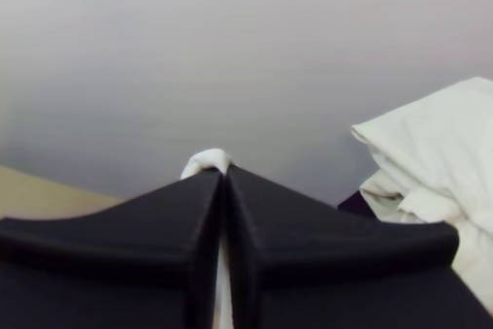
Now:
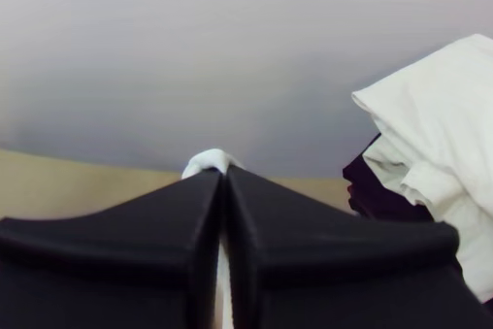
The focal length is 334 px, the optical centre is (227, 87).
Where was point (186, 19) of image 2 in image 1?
[197, 53]
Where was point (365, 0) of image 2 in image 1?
[369, 45]
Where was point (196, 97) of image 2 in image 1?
[198, 132]
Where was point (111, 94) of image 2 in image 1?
[114, 121]
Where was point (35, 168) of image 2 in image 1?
[27, 184]
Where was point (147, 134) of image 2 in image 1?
[145, 165]
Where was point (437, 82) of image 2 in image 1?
[435, 115]
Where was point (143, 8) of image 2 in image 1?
[156, 37]
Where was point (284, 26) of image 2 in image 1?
[290, 67]
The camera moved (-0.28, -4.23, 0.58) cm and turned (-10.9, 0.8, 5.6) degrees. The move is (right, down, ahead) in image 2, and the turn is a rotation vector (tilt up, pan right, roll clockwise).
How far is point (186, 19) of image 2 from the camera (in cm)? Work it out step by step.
In image 1: (197, 53)
Lens distortion: small
With the camera's turn undone = (197, 53) rotated by (10.9, -0.8, -5.6) degrees = (185, -10)
Disparity in y = -10 - 19 = -29 px
Pixels from centre = -10 - 87 = -97 px
Depth = (focal length × move down - pixels from centre × move ahead) / disparity = (334 × (-4.23) - (-97) × 0.58) / (-29) = (-1412.82 - (-56.26)) / (-29) = -1356.56 / (-29) = 46.8 cm
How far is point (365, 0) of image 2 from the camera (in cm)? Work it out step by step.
In image 1: (369, 45)
Lens distortion: too large to triangulate
Depth by eye ≈ 40.7 cm
